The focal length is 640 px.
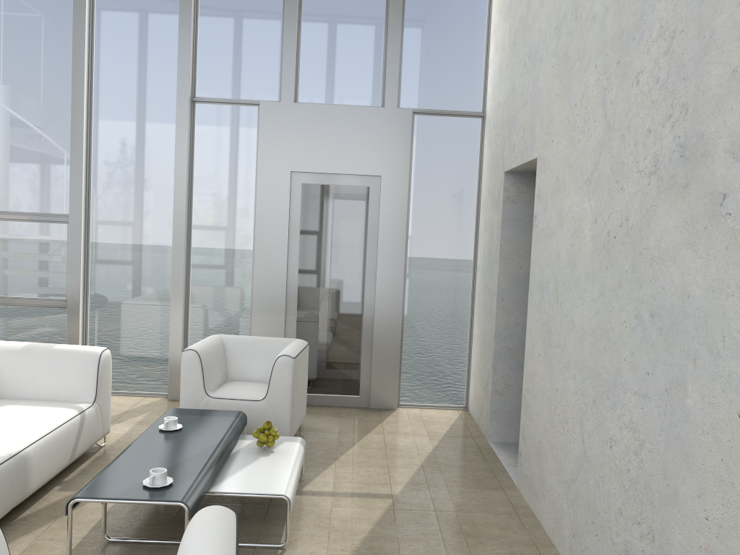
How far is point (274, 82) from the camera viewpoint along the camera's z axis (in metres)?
5.74

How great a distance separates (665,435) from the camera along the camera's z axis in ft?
7.30

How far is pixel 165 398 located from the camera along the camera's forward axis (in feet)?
19.1

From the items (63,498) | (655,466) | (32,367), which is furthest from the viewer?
(32,367)

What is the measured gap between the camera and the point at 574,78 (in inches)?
133

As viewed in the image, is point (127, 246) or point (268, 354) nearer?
point (268, 354)

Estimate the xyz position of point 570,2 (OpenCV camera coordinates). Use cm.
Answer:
(109, -150, 349)

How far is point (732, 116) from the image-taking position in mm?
1910

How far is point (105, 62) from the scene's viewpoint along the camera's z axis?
570 cm

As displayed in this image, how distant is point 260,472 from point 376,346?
2.51 m

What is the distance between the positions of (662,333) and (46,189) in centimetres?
535

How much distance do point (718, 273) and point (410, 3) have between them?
4.55 meters

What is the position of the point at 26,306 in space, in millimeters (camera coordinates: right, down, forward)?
(-3119, 266, 5816)

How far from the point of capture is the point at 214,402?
4551 mm

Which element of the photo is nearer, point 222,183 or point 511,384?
point 511,384

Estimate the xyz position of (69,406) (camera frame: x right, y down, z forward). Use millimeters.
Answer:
(-1918, 824, 4093)

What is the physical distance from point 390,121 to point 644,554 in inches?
165

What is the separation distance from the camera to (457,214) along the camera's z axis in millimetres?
5844

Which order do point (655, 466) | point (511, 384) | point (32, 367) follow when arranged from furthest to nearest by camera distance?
point (511, 384)
point (32, 367)
point (655, 466)

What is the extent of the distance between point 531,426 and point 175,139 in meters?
3.86

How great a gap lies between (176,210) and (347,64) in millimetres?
2007

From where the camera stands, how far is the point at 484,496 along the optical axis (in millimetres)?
3941

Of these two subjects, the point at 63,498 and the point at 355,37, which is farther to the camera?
the point at 355,37
